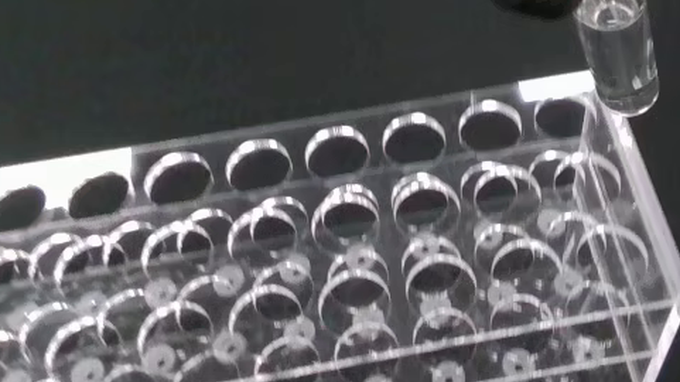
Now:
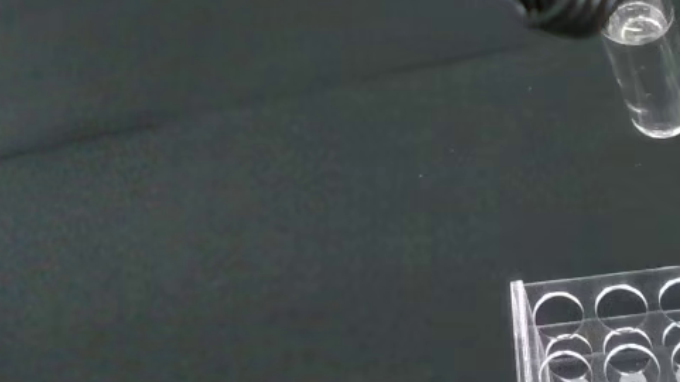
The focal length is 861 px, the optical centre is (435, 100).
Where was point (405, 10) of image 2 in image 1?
out of view
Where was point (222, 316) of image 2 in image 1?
out of view
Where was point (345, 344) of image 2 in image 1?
out of view
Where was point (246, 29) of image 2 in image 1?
out of view
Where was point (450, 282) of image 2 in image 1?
out of view
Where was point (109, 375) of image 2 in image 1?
out of view
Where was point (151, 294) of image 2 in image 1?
out of view
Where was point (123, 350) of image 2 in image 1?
out of view
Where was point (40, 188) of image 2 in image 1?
out of view
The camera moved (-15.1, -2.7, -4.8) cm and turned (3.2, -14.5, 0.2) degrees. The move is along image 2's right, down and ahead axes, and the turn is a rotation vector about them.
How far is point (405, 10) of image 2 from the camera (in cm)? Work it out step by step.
Match in image 1: out of view, so can't triangulate
Depth by eye ≈ 58.2 cm
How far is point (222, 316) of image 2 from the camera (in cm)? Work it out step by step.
Match in image 1: out of view, so can't triangulate
Depth by eye ≈ 45.3 cm
